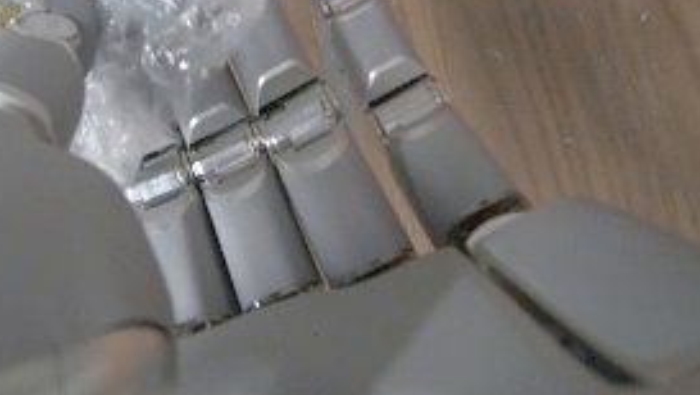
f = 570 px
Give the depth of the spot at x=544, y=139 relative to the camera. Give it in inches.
9.3 in
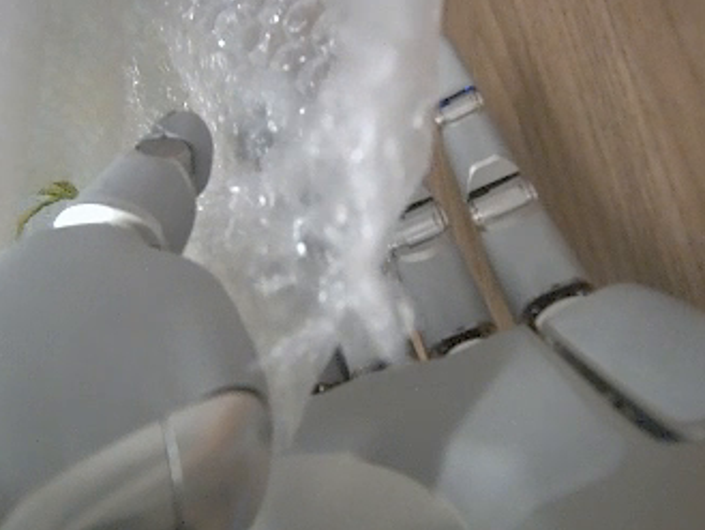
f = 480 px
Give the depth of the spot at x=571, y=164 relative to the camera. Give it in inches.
6.7 in
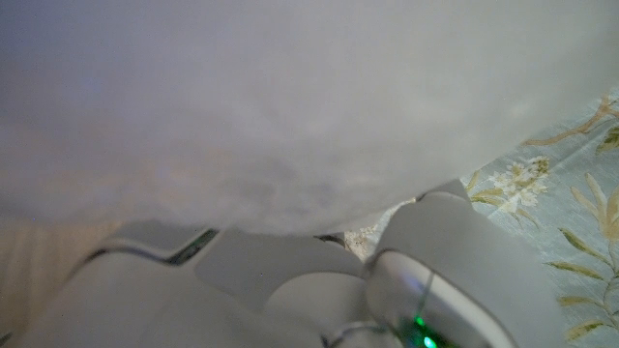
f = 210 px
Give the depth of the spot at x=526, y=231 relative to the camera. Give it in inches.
14.2 in
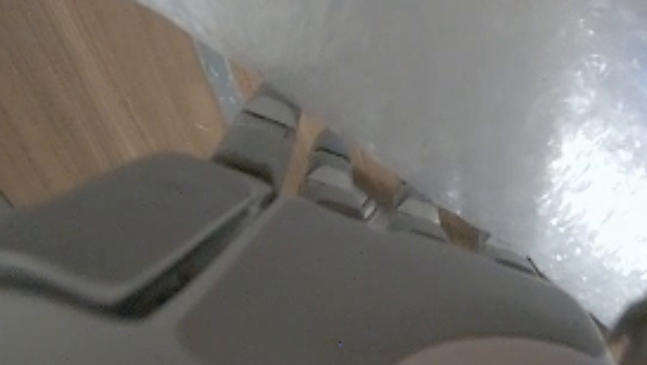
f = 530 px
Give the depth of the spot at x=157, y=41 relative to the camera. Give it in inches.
12.7 in
